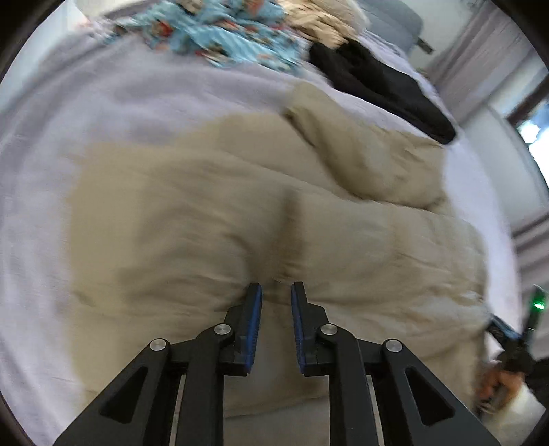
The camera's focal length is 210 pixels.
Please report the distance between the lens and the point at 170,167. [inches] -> I'd estimate 4.4 in.
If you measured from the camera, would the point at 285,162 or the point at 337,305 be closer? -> The point at 337,305 is closer to the camera.
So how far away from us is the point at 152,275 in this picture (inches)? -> 3.7 in, roughly.
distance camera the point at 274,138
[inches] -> It's roughly 6.3 in from the lens.
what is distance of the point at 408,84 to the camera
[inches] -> 15.8 in, roughly.
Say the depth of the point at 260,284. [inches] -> Around 4.7 in.
